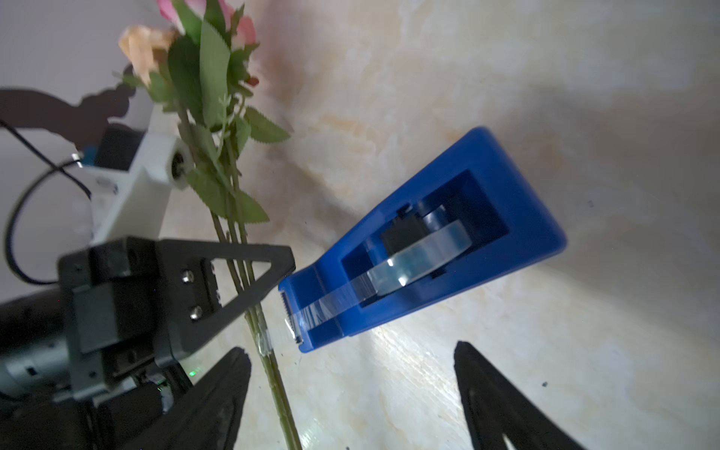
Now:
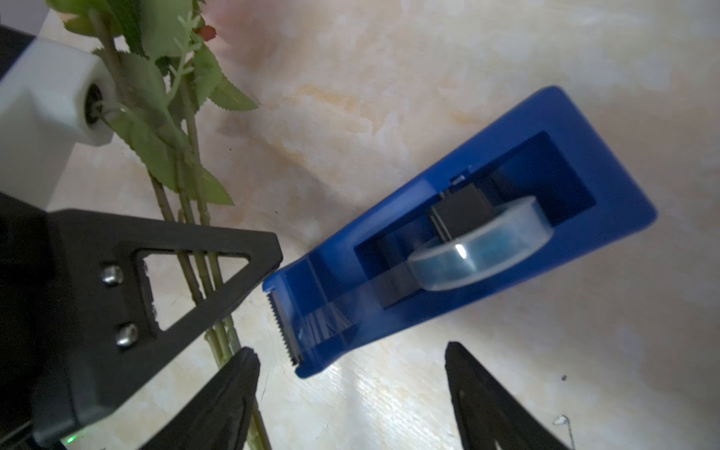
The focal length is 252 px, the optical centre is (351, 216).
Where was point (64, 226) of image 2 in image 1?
[162, 250]
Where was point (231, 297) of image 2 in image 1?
[258, 292]
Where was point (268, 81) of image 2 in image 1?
[297, 114]
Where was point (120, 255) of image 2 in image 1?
[192, 264]
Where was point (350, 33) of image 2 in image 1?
[358, 64]
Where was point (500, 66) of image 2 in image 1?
[493, 80]
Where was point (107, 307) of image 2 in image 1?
[186, 297]
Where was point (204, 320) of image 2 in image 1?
[239, 307]
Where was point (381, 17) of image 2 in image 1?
[383, 45]
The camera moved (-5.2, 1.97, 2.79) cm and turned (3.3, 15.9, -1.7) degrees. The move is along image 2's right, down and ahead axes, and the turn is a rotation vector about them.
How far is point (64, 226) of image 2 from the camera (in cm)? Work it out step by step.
In image 1: (162, 250)
Lens distortion: small
Without the rotation = (162, 250) rotated by (-3.3, -15.9, 1.7) degrees = (14, 270)
Parallax in x = 14 - 64 = -50 px
Pixels from centre = 14 - 351 = -337 px
Depth = (focal length × move right - pixels from centre × move ahead) / parallax = (252 × (-5.2) - (-337) × 2.79) / (-50) = (-1310.4 - (-940.23)) / (-50) = -370.17 / (-50) = 7.4 cm
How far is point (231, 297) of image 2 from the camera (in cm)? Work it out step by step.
In image 1: (258, 292)
Lens distortion: small
Without the rotation = (258, 292) rotated by (-3.3, -15.9, 1.7) degrees = (160, 318)
Parallax in x = 160 - 231 = -71 px
Pixels from centre = 160 - 351 = -191 px
Depth = (focal length × move right - pixels from centre × move ahead) / parallax = (252 × (-5.2) - (-191) × 2.79) / (-71) = (-1310.4 - (-532.89)) / (-71) = -777.51 / (-71) = 11.0 cm
